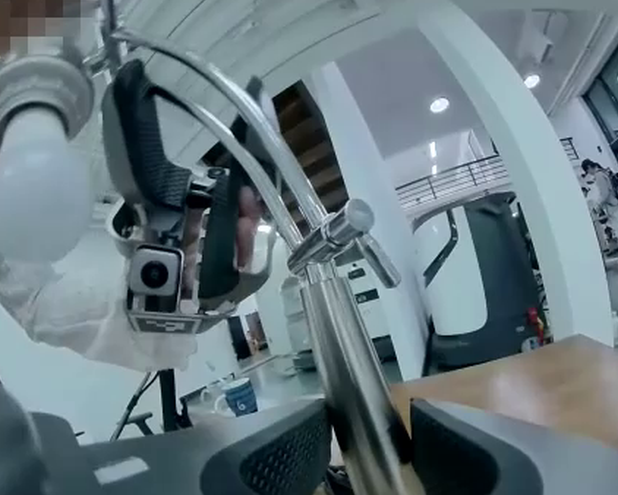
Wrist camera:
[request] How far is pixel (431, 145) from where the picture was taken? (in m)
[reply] The distance from the camera to pixel (431, 145) comes out to 5.47 m.
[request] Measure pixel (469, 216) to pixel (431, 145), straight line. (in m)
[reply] A string stretched from pixel (469, 216) to pixel (431, 145) would measure 5.71 m.
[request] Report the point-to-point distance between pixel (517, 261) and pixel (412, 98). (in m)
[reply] In the real scene, pixel (517, 261) and pixel (412, 98) are separated by 4.96 m, point to point.
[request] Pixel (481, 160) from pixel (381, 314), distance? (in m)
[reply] distance from pixel (481, 160) to pixel (381, 314) is roughly 5.76 m
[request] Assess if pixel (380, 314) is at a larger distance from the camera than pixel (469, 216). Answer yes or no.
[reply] yes
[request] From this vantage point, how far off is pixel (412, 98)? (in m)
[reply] The camera sees pixel (412, 98) at a depth of 4.29 m.
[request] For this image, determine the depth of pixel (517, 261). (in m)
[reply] The camera sees pixel (517, 261) at a depth of 0.90 m.
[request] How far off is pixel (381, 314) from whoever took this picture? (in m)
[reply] The image puts pixel (381, 314) at a depth of 1.71 m.
